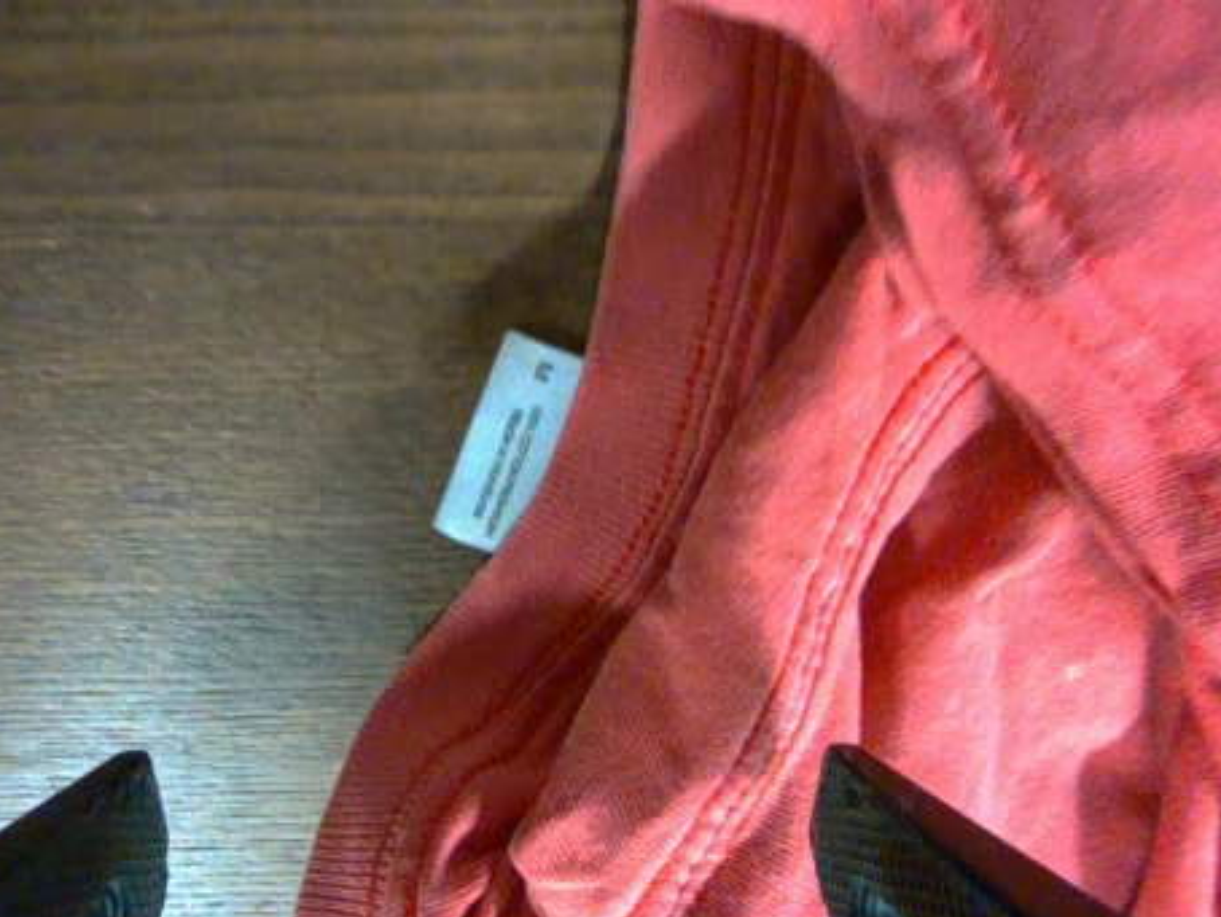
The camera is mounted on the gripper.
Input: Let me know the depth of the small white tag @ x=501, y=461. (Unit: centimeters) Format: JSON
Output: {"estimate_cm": 13.3}
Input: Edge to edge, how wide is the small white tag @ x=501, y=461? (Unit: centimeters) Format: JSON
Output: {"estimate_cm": 1.3}
